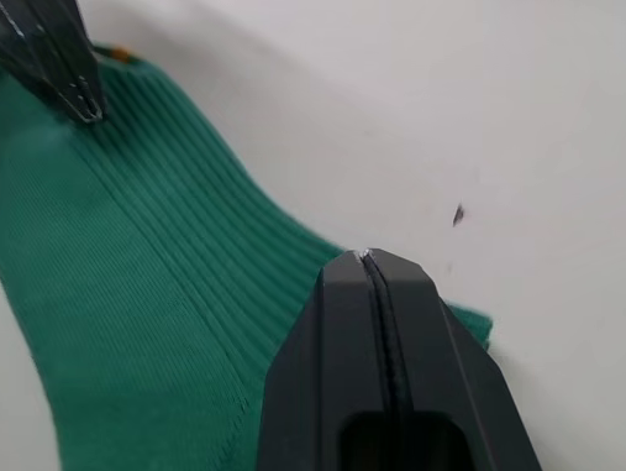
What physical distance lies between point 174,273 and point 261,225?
0.026 meters

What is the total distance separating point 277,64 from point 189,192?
8.6 cm

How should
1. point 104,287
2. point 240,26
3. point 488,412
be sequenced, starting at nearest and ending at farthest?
point 488,412 < point 104,287 < point 240,26

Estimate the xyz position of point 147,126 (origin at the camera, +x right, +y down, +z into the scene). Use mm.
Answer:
(-56, -37, 162)

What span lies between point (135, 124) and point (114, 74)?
0.029 meters

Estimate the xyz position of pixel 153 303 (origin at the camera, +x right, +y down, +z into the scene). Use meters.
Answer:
(-0.039, 0.017, 0.121)

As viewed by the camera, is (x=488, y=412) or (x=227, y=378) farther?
(x=227, y=378)

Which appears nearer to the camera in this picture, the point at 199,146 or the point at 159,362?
the point at 159,362

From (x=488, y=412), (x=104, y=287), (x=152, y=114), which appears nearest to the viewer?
(x=488, y=412)

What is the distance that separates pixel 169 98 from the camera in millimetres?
168

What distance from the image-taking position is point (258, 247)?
128 mm

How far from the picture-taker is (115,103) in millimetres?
171

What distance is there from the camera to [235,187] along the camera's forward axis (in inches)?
5.65

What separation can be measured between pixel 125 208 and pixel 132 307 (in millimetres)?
35

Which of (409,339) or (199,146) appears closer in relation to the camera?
(409,339)

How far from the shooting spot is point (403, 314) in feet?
0.228

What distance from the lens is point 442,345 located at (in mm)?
65

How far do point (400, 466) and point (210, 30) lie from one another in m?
0.212

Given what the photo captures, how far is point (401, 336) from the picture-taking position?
66 mm

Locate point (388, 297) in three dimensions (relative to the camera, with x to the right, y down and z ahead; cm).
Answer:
(1.1, 0.9, 7.3)

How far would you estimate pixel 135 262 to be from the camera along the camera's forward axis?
0.130 m

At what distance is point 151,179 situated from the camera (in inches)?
5.81
